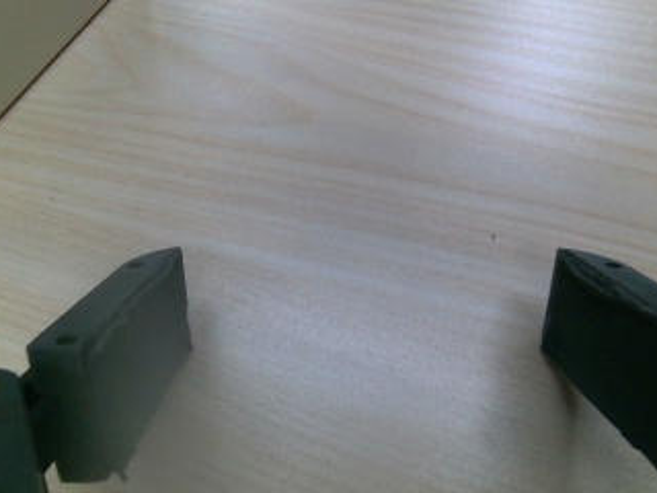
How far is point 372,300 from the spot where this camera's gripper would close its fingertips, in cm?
2.7

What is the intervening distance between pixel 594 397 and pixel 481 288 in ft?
0.178

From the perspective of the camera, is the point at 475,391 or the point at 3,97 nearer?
the point at 475,391

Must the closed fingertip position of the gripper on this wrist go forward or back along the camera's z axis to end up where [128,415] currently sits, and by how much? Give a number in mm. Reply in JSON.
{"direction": "back", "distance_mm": 34}

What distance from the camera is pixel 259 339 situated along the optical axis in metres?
0.133

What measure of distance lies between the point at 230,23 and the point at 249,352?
0.494 ft

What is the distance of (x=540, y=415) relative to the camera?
12.0 centimetres

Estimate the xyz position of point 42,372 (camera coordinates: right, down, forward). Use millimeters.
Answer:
(-42, 19, 65)

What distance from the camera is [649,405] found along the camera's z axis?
0.238 feet

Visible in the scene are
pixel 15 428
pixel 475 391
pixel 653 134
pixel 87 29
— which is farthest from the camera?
pixel 87 29

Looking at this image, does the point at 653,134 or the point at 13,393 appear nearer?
the point at 13,393

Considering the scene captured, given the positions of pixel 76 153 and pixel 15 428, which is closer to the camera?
pixel 15 428

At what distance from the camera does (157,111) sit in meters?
0.178

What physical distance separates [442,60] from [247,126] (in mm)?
85

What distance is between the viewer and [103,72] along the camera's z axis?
7.47 inches

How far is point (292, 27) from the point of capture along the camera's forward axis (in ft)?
0.649

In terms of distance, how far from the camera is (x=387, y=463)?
0.116 m

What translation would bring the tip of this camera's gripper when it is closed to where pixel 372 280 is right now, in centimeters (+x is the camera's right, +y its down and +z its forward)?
(0.5, 0.4, 2.8)

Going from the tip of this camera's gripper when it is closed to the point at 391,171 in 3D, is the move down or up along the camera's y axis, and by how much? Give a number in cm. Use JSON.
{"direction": "up", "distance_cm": 3.3}

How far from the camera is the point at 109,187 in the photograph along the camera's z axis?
162 mm

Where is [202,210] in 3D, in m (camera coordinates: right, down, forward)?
(-0.044, -0.012, 0.155)

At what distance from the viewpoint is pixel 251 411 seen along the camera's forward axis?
123 mm

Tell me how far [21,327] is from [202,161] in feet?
0.262

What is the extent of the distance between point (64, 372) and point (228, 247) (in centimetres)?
8.5

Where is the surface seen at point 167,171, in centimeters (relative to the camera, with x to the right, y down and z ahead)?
(-5.9, -2.8, 16.4)

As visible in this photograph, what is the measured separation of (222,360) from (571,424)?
0.098 metres

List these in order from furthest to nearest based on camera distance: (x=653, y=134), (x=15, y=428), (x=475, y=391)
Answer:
(x=653, y=134), (x=475, y=391), (x=15, y=428)
